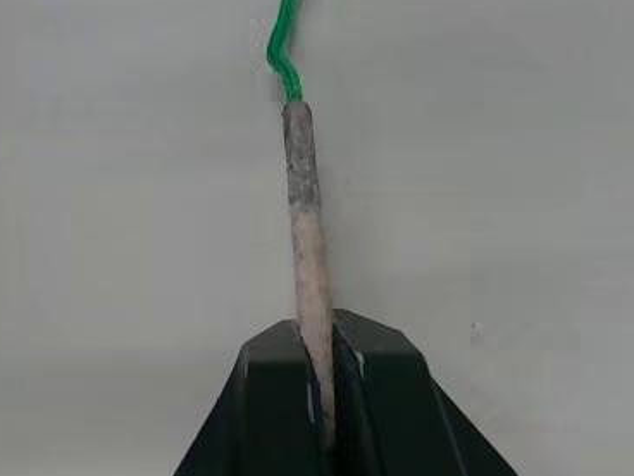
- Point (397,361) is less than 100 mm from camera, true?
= Yes
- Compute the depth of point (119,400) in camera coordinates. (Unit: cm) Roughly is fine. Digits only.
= 10
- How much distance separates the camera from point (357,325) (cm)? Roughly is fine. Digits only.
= 9
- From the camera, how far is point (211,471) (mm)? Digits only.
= 65
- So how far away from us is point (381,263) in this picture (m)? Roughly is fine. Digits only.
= 0.11
